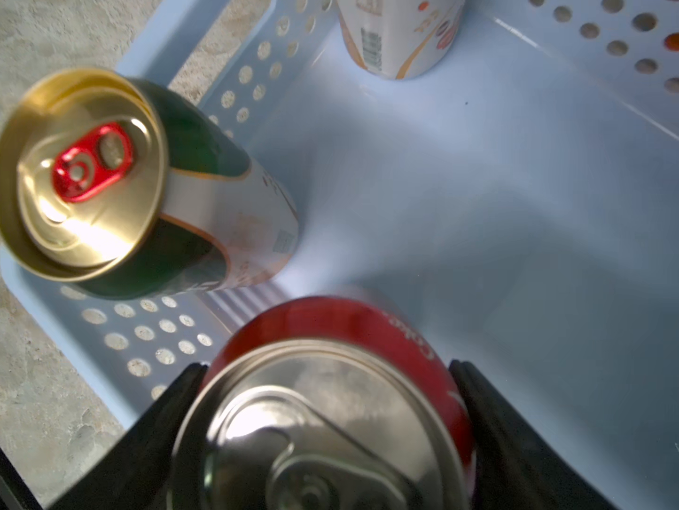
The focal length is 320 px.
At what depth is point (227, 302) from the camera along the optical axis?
0.617ft

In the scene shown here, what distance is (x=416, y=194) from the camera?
182 mm

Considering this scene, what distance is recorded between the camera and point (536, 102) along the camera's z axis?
17.7 centimetres

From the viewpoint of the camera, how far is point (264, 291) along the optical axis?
18.6cm

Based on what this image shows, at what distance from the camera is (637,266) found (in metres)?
0.165

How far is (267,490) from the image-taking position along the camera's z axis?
0.061 meters

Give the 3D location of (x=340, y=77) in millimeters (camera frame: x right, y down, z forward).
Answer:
(0, -102, 194)

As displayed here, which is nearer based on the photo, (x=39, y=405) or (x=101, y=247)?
(x=101, y=247)

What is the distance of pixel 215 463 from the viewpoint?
0.204ft

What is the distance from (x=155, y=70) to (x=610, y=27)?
0.650 ft

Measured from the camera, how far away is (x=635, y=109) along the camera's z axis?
167mm

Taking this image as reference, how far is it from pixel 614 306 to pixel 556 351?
3.5 centimetres

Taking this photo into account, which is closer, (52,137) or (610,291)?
(52,137)

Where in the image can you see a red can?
(325, 437)

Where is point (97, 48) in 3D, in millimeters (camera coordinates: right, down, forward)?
(-183, -144, 224)

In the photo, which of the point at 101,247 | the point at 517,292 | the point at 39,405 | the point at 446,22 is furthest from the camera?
the point at 39,405

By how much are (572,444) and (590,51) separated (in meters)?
0.178

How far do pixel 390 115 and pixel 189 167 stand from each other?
0.135m
